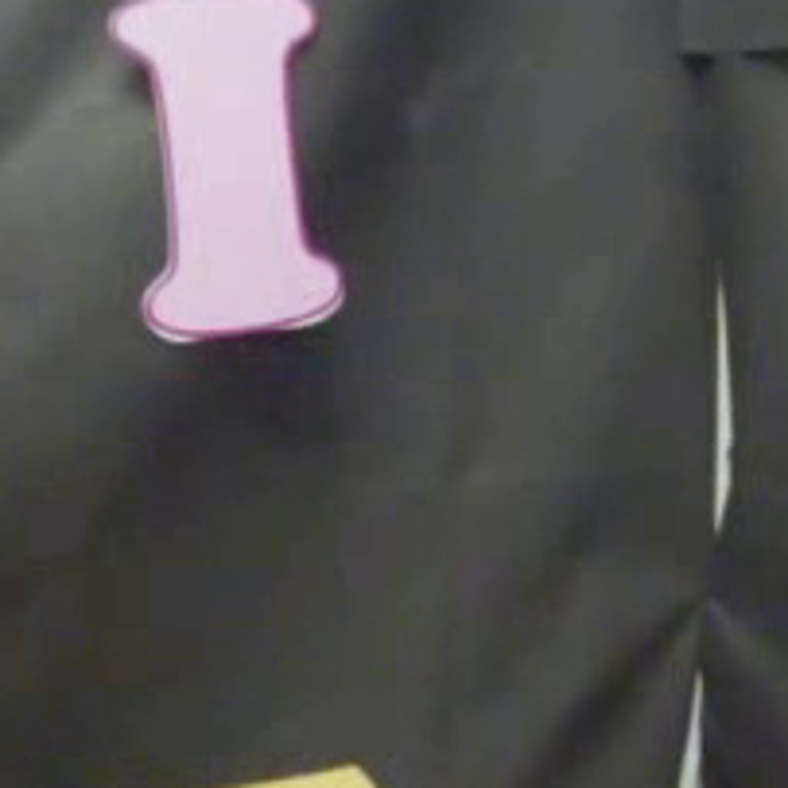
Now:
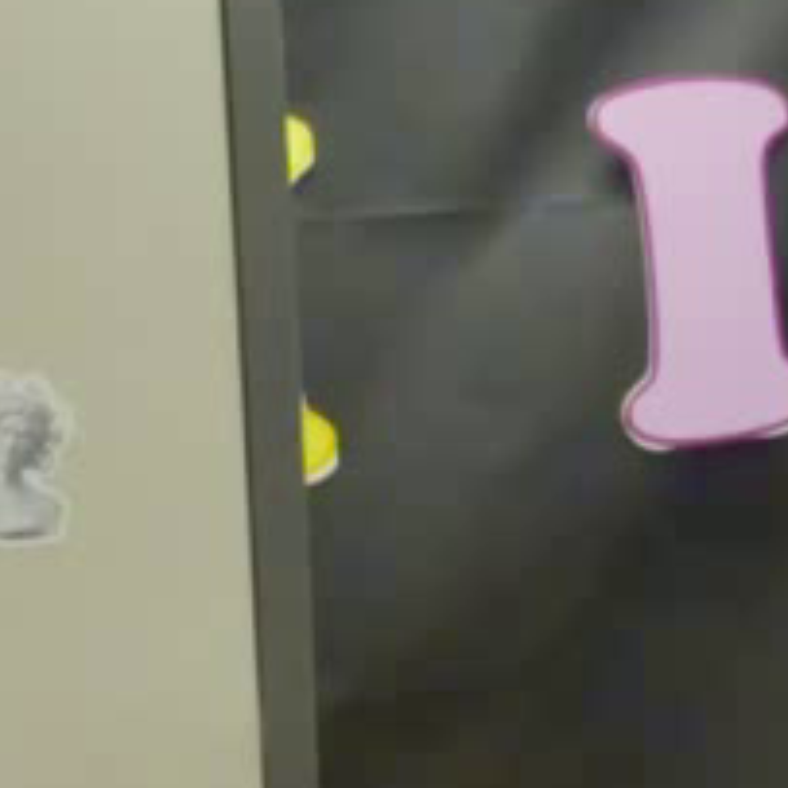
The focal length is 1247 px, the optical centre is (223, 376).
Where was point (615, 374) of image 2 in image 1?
[136, 270]
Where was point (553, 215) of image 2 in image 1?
[76, 119]
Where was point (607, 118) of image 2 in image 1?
[126, 26]
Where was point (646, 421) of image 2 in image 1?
[166, 314]
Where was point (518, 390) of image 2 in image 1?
[40, 287]
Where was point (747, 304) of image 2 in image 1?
[269, 202]
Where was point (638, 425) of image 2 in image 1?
[159, 318]
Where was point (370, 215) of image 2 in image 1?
out of view
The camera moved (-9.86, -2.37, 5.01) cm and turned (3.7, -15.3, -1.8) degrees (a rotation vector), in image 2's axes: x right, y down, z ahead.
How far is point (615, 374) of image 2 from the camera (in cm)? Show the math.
Same point in image 1: (136, 270)
Lens distortion: too large to triangulate
Depth ≈ 90.0 cm
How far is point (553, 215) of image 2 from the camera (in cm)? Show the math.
Same point in image 1: (76, 119)
Lens distortion: too large to triangulate
Depth ≈ 89.2 cm
